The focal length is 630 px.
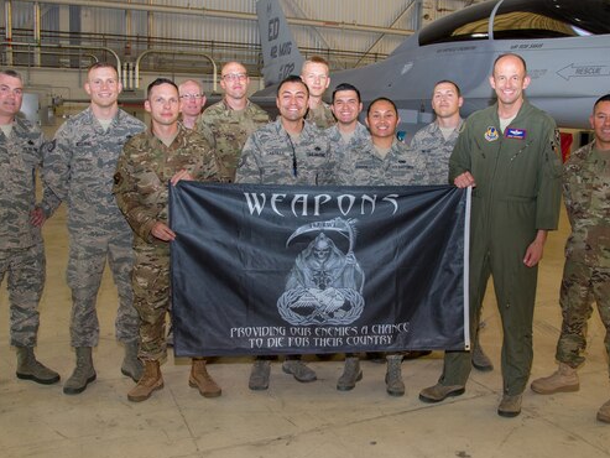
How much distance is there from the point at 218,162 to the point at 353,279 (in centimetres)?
119

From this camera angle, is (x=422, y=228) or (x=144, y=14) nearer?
(x=422, y=228)

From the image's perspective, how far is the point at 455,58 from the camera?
308 inches

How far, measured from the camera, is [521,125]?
355 centimetres

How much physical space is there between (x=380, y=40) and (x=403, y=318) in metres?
19.6

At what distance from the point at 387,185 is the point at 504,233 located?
78 cm

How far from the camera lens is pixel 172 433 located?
3.45 meters

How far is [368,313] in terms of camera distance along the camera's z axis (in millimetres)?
3706

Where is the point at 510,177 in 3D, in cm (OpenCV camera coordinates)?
(119, -30, 358)

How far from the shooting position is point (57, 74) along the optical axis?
1814 cm

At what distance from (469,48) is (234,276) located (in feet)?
17.4

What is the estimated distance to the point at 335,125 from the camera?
4.33m

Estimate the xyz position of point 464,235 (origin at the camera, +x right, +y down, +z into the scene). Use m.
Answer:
(0.97, 0.04, 3.78)

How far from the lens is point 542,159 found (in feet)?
11.5

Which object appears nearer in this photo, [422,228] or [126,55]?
[422,228]

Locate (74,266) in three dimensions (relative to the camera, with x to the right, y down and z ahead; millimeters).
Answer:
(-1454, 237, 4018)

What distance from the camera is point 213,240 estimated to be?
3.68 meters

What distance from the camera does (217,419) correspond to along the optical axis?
3.65 metres

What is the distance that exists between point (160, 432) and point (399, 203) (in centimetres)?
187

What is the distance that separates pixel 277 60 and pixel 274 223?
10699 millimetres
